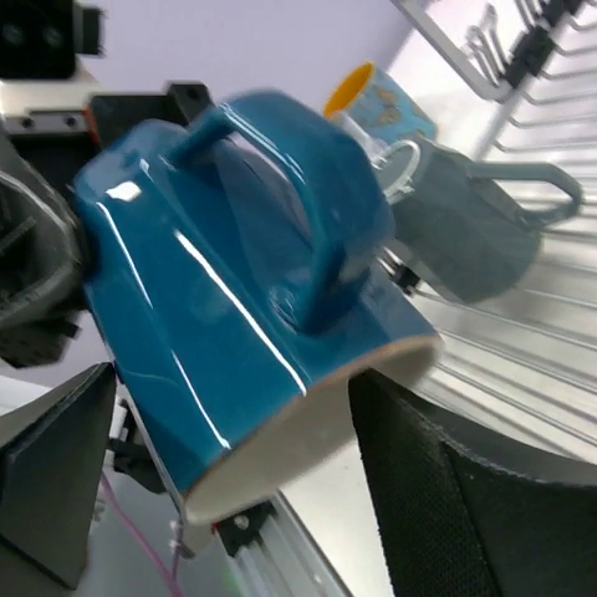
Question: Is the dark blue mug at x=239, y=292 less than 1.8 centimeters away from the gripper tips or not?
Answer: No.

